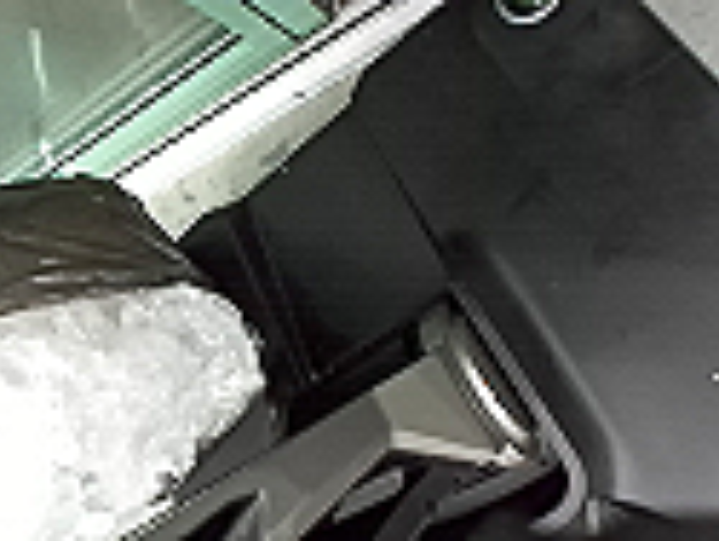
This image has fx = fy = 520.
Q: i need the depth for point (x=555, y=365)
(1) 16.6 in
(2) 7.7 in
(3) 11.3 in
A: 1
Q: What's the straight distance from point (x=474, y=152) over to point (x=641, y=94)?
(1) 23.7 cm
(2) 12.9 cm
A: 2
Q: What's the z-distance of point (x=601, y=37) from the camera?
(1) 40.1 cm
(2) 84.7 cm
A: 1
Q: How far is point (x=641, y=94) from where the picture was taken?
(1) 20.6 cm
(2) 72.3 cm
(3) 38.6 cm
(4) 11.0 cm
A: 3
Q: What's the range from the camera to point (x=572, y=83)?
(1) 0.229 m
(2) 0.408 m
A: 2
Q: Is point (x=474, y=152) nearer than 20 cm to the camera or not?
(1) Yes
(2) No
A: 2
